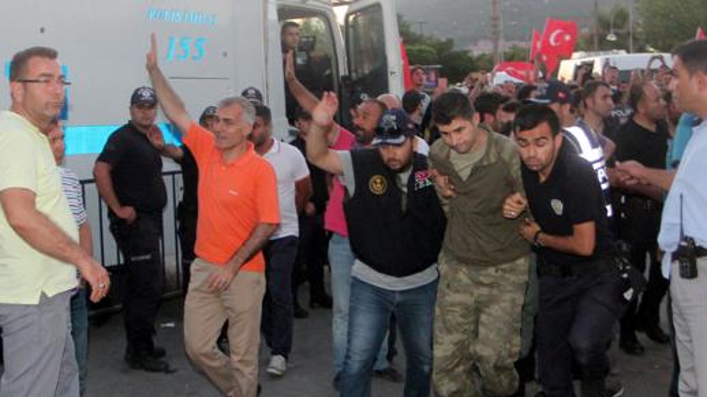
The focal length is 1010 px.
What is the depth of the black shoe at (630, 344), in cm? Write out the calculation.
Opposite edges: (619, 346), (643, 346)
Actual size across the line of sight ~ 18.0 cm
Size in the image = 643 - 619 = 24 px
Depth = focal length * actual size / size in the image = 1010 * 18.0 / 24 = 757.5 cm
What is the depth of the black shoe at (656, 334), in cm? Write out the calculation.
Opposite edges: (643, 324), (669, 342)
Actual size across the line of sight ~ 24.4 cm
Size in the image = sqrt((669 - 643)**2 + (342 - 324)**2) = 32 px
Depth = focal length * actual size / size in the image = 1010 * 24.4 / 32 = 770.1 cm
